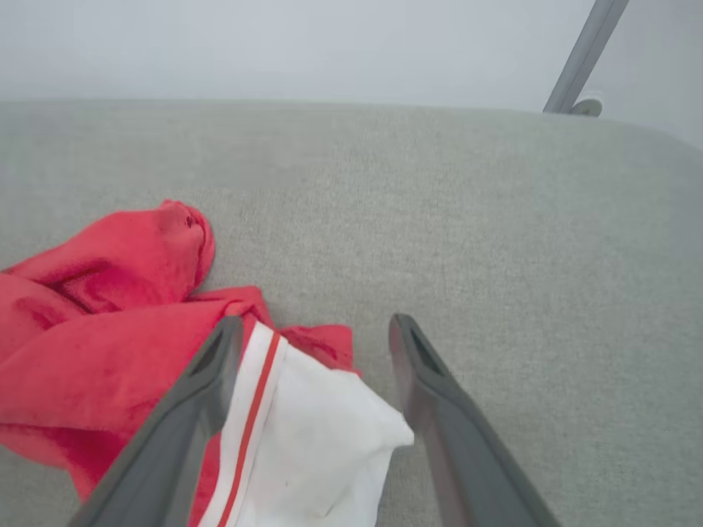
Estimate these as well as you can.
Prompt: Compare the depth of the point at 592,211 and the garment at 308,439; which is closer to the camera?
Response: the garment at 308,439

Prompt: I need the actual distance from the point at 694,118 to the point at 34,221, not the on-screen one. [centimeters]
Response: approximately 90.2 cm

Prompt: The point at 398,244 is how far from the camera? [centimeters]
Response: approximately 27.4 cm

